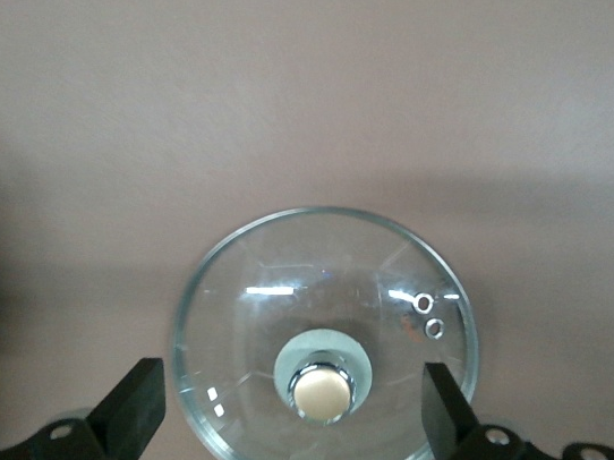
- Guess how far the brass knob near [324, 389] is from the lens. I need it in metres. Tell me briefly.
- 0.284 metres, roughly.
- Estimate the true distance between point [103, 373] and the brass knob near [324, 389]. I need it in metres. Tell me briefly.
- The distance is about 0.190 metres.
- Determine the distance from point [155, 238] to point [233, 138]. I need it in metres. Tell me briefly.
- It's about 0.097 metres.
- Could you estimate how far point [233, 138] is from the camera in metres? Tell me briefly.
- It's 0.323 metres away.
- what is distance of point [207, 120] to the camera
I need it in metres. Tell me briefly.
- It's roughly 0.322 metres from the lens.
